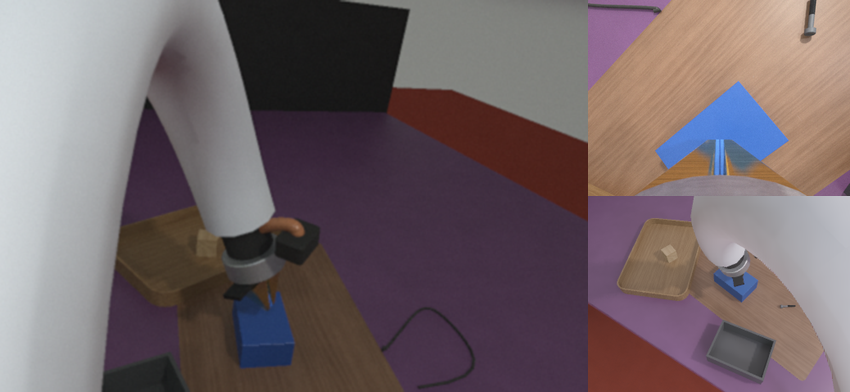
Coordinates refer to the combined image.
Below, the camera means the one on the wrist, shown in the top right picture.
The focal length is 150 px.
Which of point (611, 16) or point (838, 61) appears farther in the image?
point (611, 16)

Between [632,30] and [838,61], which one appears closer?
[838,61]

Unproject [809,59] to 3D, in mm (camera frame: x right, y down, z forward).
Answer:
(87, -37, 142)

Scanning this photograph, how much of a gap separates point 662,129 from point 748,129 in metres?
0.102

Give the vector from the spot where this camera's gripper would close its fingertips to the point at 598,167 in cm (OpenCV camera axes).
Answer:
(-15.0, 5.7, 8.7)

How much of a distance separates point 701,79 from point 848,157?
15.9 cm

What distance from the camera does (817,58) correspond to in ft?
0.463

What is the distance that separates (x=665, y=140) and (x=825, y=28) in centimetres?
19.8

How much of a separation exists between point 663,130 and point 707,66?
0.286ft

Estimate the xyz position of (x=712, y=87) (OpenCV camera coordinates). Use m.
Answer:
(-0.007, -0.011, 0.159)

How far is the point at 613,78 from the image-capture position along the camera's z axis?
181 mm

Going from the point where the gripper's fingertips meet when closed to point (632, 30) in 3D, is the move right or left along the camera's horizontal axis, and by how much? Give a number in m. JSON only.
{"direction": "left", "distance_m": 0.103}

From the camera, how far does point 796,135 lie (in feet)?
0.475

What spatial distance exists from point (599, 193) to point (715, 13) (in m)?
0.247

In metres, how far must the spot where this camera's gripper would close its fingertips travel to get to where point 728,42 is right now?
0.105

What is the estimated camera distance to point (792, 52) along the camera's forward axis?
0.476ft

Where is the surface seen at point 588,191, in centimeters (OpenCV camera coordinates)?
(-15.4, 11.1, 17.7)

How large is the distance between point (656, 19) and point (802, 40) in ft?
0.518

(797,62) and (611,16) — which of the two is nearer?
(797,62)

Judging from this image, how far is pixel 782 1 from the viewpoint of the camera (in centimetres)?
14.6

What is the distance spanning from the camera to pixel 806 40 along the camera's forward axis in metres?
0.143

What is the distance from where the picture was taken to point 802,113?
5.66 inches

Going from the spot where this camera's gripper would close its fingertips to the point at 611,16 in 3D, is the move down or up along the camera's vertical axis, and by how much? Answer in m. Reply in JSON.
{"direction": "up", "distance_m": 0.128}

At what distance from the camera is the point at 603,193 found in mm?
180

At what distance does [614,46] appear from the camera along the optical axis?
181 mm
